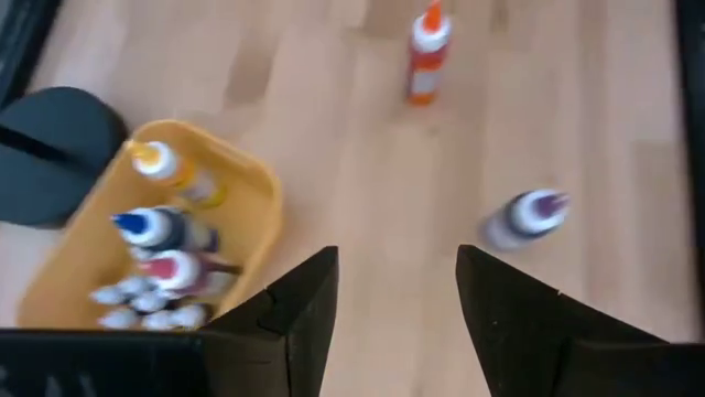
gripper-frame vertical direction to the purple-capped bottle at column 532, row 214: down
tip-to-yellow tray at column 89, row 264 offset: left by 9.6 inches, then down by 4.0 inches, then forward by 6.9 inches
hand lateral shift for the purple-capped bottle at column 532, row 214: right by 4.3 inches
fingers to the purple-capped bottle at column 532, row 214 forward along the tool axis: 5.1 inches
